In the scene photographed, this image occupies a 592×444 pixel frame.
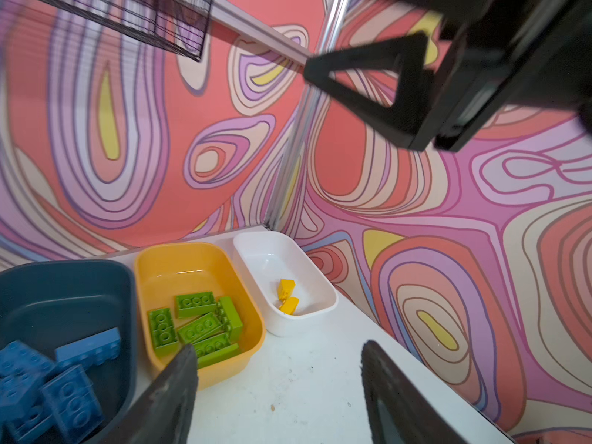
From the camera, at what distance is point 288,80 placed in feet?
2.09

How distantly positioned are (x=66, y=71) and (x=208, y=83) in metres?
0.23

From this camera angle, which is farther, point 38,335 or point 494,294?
point 494,294

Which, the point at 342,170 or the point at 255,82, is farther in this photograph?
the point at 342,170

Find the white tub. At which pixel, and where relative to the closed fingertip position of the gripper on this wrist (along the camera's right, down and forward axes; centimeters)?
(265, 249), offset (-7.4, 1.7, 54.3)

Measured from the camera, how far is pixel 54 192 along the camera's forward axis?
385 millimetres

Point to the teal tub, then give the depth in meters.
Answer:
[33,292], 0.329 meters

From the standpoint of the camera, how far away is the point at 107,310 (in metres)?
0.37

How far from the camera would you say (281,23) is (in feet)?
1.78

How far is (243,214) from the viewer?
74.7 centimetres

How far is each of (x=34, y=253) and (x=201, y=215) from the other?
0.32 meters

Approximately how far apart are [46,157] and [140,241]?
0.755ft

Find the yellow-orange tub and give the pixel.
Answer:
(188,261)

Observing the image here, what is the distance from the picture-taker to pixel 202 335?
38.3cm

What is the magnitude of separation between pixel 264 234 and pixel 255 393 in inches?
12.97

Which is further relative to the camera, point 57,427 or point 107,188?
point 107,188

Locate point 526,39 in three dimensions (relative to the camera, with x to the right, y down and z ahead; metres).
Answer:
(0.082, -0.062, 0.095)

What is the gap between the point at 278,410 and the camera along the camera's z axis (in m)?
0.35

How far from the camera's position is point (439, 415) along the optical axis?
66 millimetres

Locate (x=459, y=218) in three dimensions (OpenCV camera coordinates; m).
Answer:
(0.319, -0.007, 0.516)
